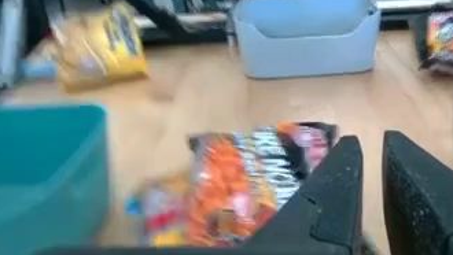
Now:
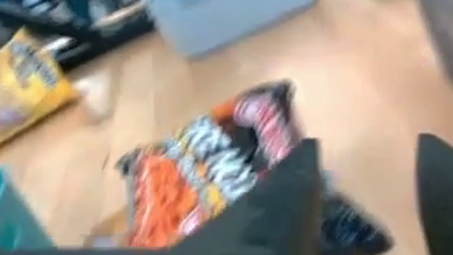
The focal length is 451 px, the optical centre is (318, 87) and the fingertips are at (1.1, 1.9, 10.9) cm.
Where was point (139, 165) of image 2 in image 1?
[210, 145]
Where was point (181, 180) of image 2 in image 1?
[240, 167]
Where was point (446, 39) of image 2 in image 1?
out of view
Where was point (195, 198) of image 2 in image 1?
[247, 183]
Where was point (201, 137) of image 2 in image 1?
[263, 143]
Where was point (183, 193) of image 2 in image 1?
[238, 177]
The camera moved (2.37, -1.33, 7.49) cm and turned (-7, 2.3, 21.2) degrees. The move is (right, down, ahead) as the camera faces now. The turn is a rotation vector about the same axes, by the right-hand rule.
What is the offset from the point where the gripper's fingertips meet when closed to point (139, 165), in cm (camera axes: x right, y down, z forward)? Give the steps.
Same point in image 1: (210, 145)
Lens distortion: small
Without the rotation = (210, 145) rotated by (7, -2.3, -21.2) degrees = (211, 129)
Shift in x = 211 - 139 = 72 px
Pixels from centre = 211 - 318 = -107 px
Depth = (focal length * move right - pixels from centre * move ahead) / shift = (451 * 2.37 - (-107) * 7.49) / 72 = (1068.87 - (-801.43)) / 72 = 1870.3 / 72 = 26.0 cm
Right of the camera = (x - centre x) * depth / focal length = (139 - 318) * 26.0 / 451 = -10.3 cm
Down from the camera = (y - centre y) * depth / focal length = (165 - 87) * 26.0 / 451 = 4.5 cm
Offset = (right, down, depth) - fingertips = (-10.3, 4.5, 26.0) - (1.1, 1.9, 10.9) = (-11.4, 2.6, 15.1) cm
Between the fingers? no
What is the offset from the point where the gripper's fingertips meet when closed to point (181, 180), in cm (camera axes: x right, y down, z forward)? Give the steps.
Same point in image 1: (240, 167)
Lens distortion: small
Without the rotation = (240, 167) rotated by (7, -2.3, -21.2) degrees = (247, 138)
Shift in x = 247 - 181 = 66 px
Pixels from centre = 247 - 318 = -71 px
Depth = (focal length * move right - pixels from centre * move ahead) / shift = (451 * 2.37 - (-71) * 7.49) / 66 = (1068.87 - (-531.79)) / 66 = 1600.66 / 66 = 24.3 cm
Right of the camera = (x - centre x) * depth / focal length = (181 - 318) * 24.3 / 451 = -7.4 cm
Down from the camera = (y - centre y) * depth / focal length = (180 - 87) * 24.3 / 451 = 5.0 cm
Offset = (right, down, depth) - fingertips = (-7.4, 5.0, 24.3) - (1.1, 1.9, 10.9) = (-8.5, 3.1, 13.4) cm
Between the fingers? no
